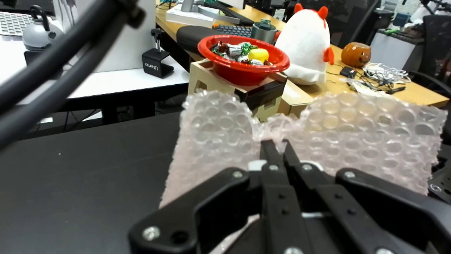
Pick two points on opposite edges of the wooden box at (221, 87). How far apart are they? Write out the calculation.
Physical span ≈ 19.2 cm
Edges: (189, 81), (281, 99)
Span in pixels = √((281 − 189)² + (99 − 81)²) = 94 px
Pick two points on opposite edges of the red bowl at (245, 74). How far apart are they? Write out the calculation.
Physical span ≈ 14.8 cm
Edges: (202, 54), (286, 68)
Span in pixels = √((286 − 202)² + (68 − 54)²) = 85 px
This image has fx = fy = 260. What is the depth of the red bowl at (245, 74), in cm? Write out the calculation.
Depth = focal length × physical span / span in pixels = 260 × 14.8 / 85 = 45.3 cm
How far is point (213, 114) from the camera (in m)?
0.174
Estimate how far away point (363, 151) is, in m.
0.176
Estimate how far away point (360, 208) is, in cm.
9.1
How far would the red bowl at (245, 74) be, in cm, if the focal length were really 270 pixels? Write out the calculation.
Depth = focal length × physical span / span in pixels = 270 × 14.8 / 85 = 47.0 cm
